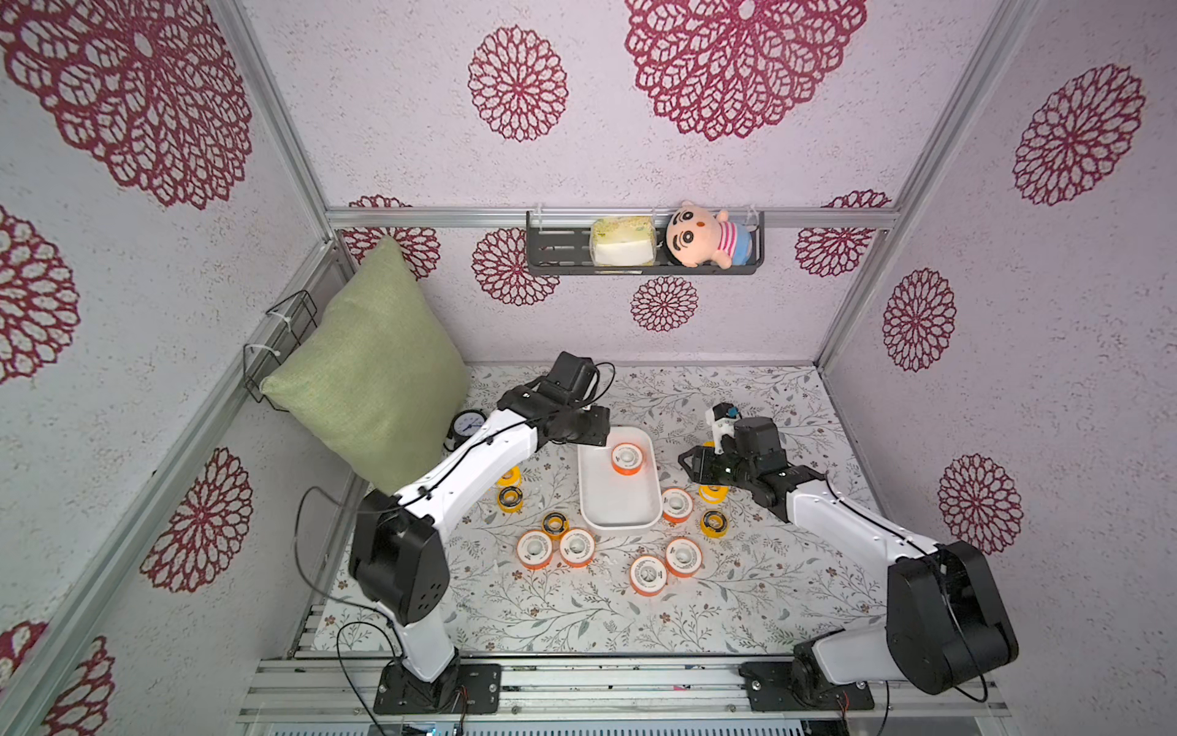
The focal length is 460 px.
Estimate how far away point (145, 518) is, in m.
0.549
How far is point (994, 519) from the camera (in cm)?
76.3
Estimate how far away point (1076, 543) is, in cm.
63.9
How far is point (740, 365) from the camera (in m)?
1.249
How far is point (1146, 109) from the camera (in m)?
0.555
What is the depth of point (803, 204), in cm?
96.1
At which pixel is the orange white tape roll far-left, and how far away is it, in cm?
(626, 458), 103.3 cm
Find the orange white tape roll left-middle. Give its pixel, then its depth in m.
(533, 549), 0.901 m
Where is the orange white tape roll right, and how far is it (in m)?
(677, 505), 0.962 m
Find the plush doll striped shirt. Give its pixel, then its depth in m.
(695, 236), 0.861 m
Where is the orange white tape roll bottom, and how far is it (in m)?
(648, 574), 0.878 m
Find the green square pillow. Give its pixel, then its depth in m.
(382, 319), 0.868 m
